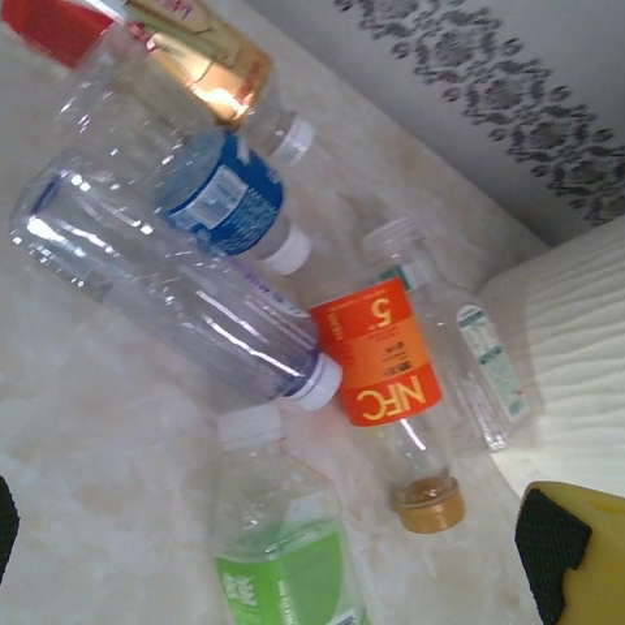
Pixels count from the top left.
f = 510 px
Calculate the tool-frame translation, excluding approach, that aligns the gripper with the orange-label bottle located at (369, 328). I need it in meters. The alignment correction needed for the orange-label bottle located at (369, 328) in the gripper's own frame is 0.06 m to the right and 0.06 m down.
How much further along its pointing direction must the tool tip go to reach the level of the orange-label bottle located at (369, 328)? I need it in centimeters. 18 cm.
